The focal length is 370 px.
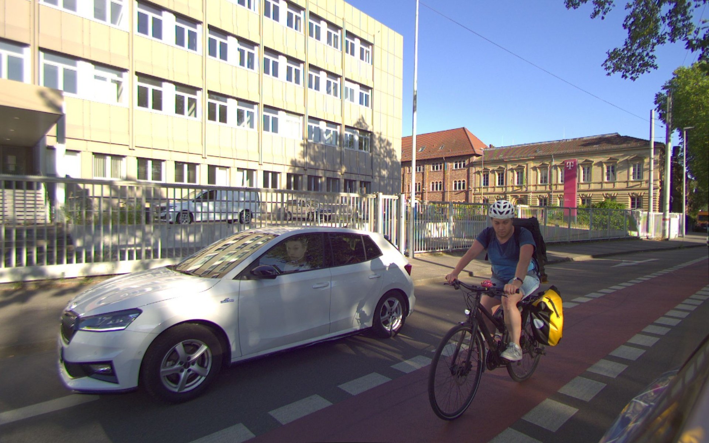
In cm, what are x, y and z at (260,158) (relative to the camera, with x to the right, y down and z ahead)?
(-729, -458, 2995)

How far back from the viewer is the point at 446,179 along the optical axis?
2566 inches

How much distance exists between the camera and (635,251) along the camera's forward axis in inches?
676

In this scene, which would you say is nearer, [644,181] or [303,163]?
[303,163]

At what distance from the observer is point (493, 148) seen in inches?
2498

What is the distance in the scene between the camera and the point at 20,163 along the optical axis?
2000 centimetres

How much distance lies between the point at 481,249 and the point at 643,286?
7212 mm

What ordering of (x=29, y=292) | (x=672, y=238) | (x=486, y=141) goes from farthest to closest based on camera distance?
1. (x=486, y=141)
2. (x=672, y=238)
3. (x=29, y=292)

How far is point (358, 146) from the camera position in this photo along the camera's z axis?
38.8 metres

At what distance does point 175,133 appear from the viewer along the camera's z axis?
83.3 ft

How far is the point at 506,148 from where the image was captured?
60865 mm

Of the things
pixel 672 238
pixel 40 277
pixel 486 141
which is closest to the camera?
pixel 40 277

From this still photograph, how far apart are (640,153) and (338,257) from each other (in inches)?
2183

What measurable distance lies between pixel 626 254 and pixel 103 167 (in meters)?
28.4

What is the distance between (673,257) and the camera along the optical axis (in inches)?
571

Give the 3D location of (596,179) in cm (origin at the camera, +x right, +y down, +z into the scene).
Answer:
(3319, -485, 4932)

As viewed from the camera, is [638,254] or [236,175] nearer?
[638,254]

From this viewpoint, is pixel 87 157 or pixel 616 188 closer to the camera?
pixel 87 157

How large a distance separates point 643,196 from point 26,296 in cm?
6522

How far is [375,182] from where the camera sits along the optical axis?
4037 cm

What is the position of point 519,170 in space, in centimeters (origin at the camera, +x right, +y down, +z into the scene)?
(2625, -697, 5673)

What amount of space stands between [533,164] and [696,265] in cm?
4715

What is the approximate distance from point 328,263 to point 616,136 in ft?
195
